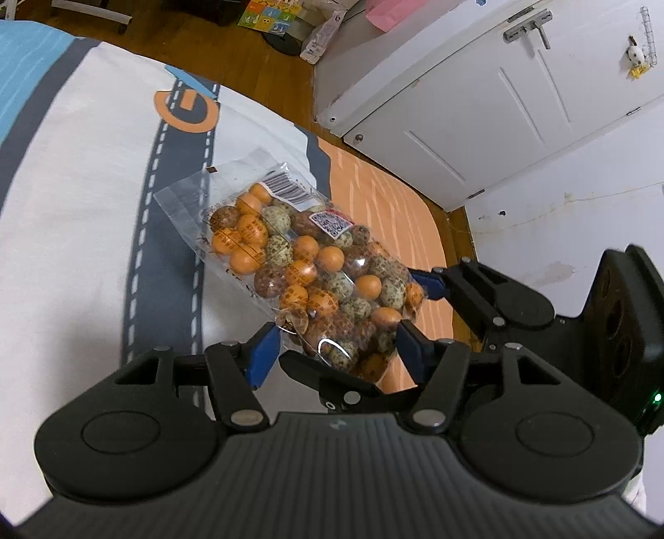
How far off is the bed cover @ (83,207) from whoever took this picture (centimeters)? About 18.0cm.
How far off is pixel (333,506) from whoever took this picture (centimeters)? About 3.7cm.
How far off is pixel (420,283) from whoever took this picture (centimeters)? About 19.5cm.
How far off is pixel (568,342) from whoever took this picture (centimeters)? About 13.3cm.
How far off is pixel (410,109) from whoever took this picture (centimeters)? About 113.0cm.
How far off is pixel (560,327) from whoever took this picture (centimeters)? About 14.3cm.
